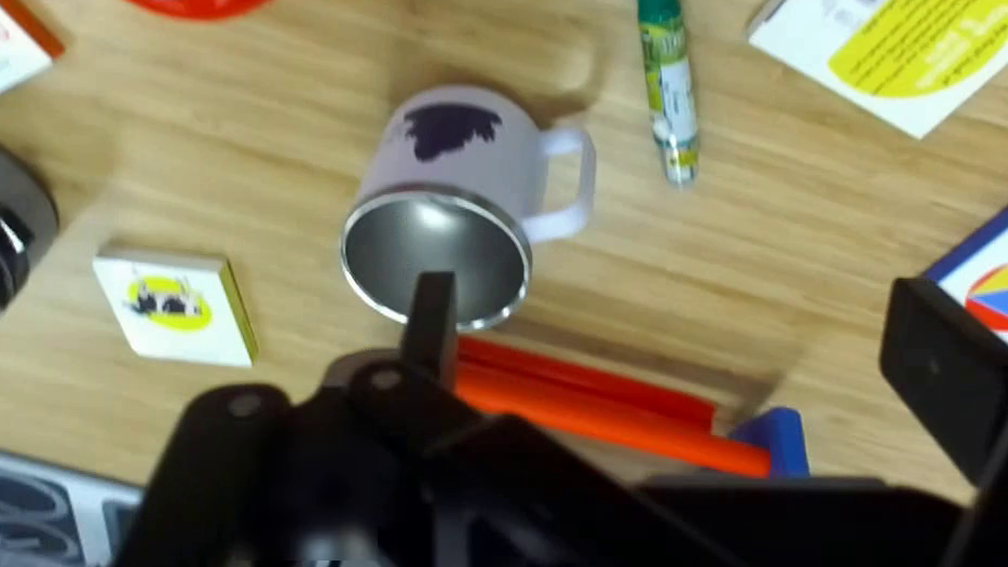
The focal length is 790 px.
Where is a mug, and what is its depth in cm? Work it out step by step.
Location: (448, 216)
Edges: (368, 171), (533, 244)
Span in pixels = sqrt((533 - 368)^2 + (244 - 171)^2) = 180 px
Physical span: about 8.4 cm
Distance = focal length * physical span / span in pixels = 790 * 8.4 / 180 = 36.9 cm
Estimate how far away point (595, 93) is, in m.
0.410
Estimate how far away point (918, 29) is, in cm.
35.7
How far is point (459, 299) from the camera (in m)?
0.393
